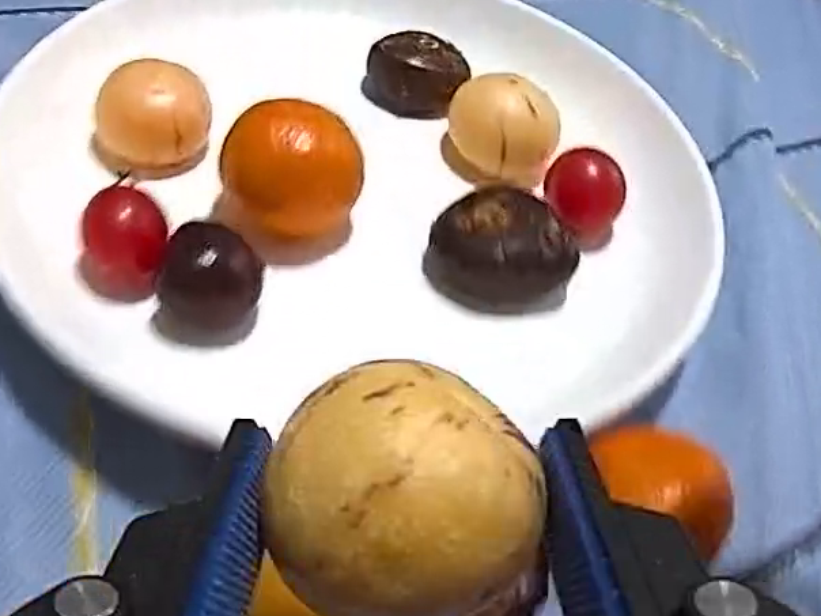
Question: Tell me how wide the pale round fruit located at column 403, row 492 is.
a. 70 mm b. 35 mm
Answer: b

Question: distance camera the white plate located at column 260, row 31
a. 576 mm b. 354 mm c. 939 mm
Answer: b

